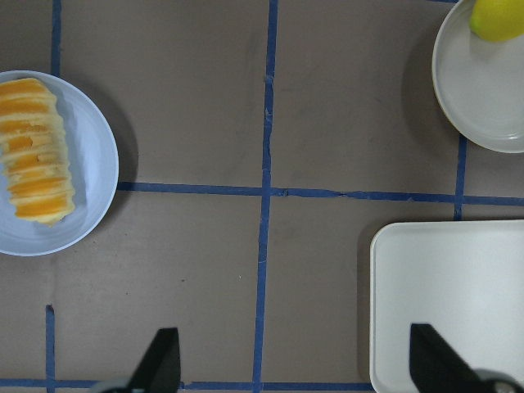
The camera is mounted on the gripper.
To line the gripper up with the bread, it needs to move 0.251 m left.
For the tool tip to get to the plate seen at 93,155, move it 0.209 m left, 0.078 m up and 0.282 m forward.
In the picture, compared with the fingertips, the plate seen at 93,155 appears higher.
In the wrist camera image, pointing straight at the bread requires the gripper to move up.
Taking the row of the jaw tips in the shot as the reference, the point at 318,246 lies above it.
